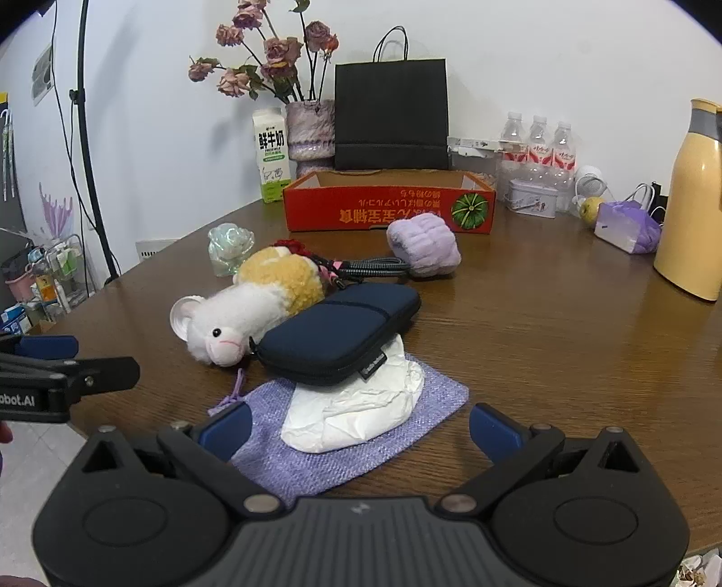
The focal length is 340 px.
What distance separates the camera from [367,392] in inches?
7.41

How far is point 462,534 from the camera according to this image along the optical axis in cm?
4.7

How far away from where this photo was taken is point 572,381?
209 mm

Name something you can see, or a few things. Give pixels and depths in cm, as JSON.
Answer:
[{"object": "sheep", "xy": [253, 312], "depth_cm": 23.2}, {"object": "white paper", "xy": [357, 416], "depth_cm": 17.9}, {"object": "lilac woven pouch", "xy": [343, 447], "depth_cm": 17.4}, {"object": "zip case", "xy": [339, 334], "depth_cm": 20.2}]

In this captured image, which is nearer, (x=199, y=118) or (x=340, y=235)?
(x=340, y=235)

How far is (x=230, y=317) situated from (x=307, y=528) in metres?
0.200

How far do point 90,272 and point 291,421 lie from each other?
1.941 meters

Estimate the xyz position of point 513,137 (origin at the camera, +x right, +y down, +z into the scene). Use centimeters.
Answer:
(34.7, -43.1, 62.2)

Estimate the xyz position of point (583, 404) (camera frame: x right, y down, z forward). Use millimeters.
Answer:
(152, 54, 190)

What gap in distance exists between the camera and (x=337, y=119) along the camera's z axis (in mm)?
644

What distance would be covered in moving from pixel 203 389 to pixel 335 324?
108 millimetres

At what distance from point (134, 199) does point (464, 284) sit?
4.357ft

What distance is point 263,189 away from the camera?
718mm

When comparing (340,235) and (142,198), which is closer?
(340,235)

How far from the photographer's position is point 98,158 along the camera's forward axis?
988 mm

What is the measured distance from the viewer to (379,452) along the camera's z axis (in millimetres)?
170

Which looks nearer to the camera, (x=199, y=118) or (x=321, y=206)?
(x=321, y=206)

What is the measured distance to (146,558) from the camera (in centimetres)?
3.5
